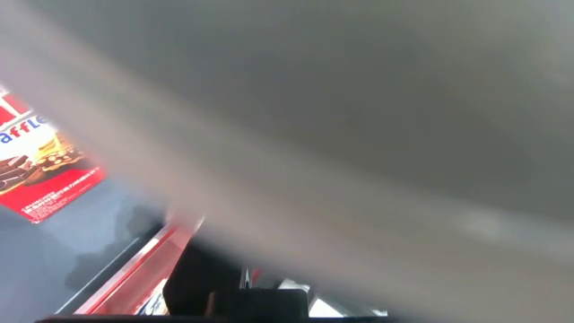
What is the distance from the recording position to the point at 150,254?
0.760ft

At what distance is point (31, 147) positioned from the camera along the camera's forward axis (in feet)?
0.56

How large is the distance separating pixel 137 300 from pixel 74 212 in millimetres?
86

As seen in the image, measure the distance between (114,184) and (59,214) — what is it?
0.143ft

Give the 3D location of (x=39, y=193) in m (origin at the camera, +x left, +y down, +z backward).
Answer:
(0.170, 0.020, -0.201)

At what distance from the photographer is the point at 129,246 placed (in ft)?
0.75

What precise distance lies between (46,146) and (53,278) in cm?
9.8

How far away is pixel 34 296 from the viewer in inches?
7.86

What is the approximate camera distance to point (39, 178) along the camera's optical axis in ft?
0.63

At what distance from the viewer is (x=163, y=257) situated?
0.768 feet

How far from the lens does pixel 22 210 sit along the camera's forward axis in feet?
0.66

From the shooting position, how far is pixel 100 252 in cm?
22.2

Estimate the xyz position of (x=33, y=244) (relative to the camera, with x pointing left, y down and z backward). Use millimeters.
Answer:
(186, 59, -214)

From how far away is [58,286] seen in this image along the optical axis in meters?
0.20

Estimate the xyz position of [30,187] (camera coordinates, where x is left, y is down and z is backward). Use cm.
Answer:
(16.8, 1.5, -19.1)
